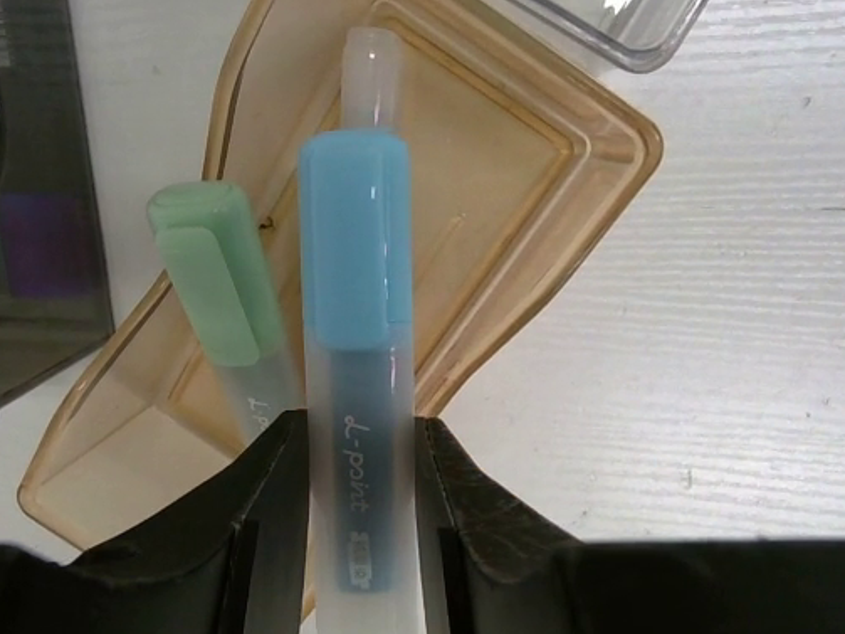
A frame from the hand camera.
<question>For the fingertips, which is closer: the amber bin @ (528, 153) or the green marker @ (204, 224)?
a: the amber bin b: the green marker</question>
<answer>b</answer>
